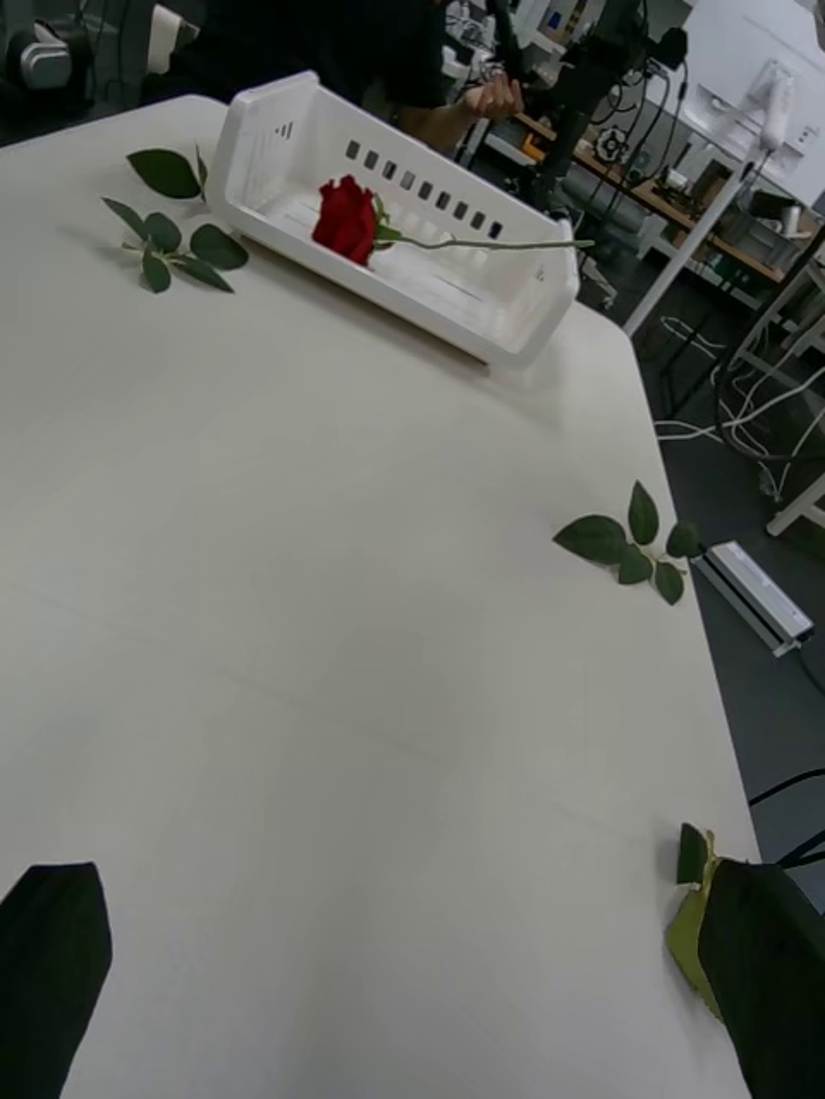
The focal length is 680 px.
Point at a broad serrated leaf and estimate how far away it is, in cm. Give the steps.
Position in the image: (167, 174)
Edge pixels: (152, 187), (182, 156)
Size in pixels = √((182 - 152)² + (187 - 156)²) = 43 px
Real size ≈ 4.4 cm
Depth = focal length · real size / size in pixels = 680 · 4.4 / 43 = 69.6 cm
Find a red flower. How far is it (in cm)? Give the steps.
Position in the image: (348, 218)
Edge pixels: (341, 254), (353, 178)
Size in pixels = √((353 - 341)² + (254 - 178)²) = 77 px
Real size ≈ 7.4 cm
Depth = focal length · real size / size in pixels = 680 · 7.4 / 77 = 65.4 cm
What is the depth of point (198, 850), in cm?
28.0
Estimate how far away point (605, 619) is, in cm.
51.6
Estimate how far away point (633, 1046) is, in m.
0.302
